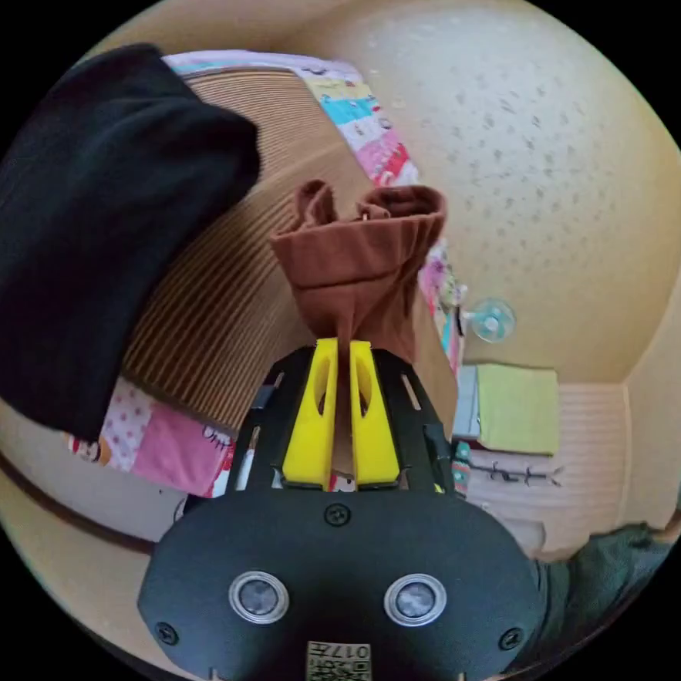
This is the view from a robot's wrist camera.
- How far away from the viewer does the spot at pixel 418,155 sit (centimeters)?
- 90.6 centimeters.
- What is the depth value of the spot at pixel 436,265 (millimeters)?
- 1031 millimeters.
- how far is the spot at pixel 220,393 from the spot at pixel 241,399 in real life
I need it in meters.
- 0.027 meters.
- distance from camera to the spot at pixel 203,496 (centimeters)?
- 20.9 centimeters.
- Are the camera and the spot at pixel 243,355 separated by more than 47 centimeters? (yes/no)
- No.
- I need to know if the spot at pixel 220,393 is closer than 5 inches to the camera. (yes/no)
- No.
